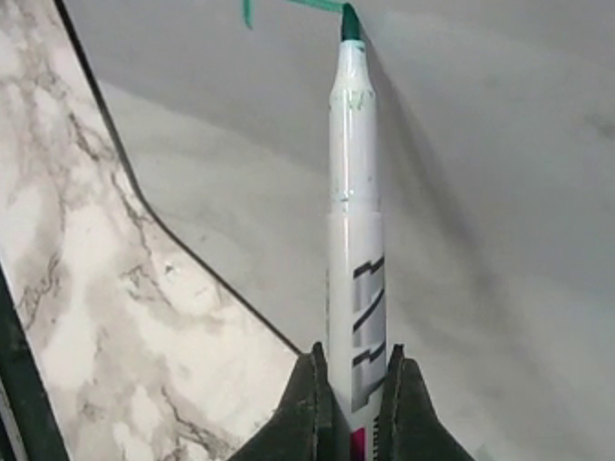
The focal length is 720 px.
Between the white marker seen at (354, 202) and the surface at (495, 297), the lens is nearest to the white marker seen at (354, 202).
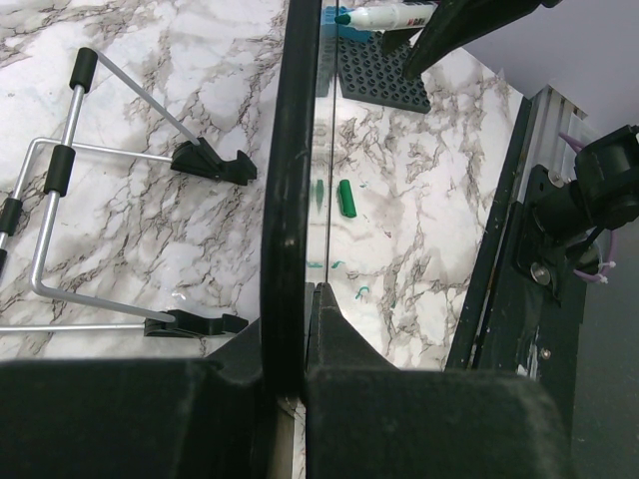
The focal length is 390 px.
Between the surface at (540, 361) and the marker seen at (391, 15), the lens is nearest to the marker seen at (391, 15).
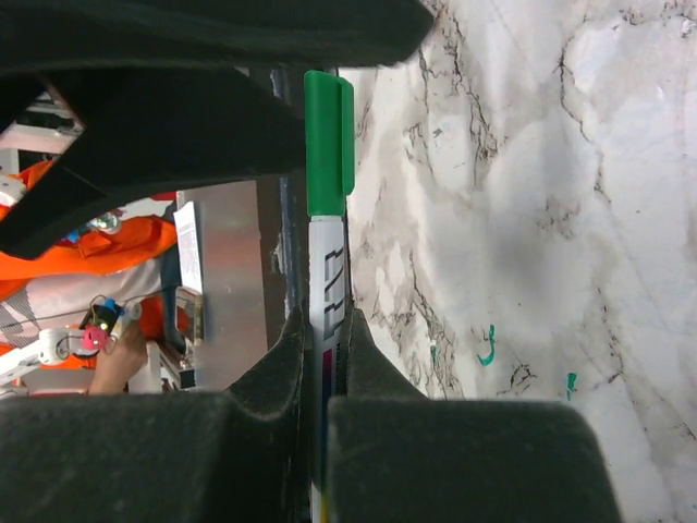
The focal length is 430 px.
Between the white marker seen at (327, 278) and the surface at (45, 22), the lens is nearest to the surface at (45, 22).
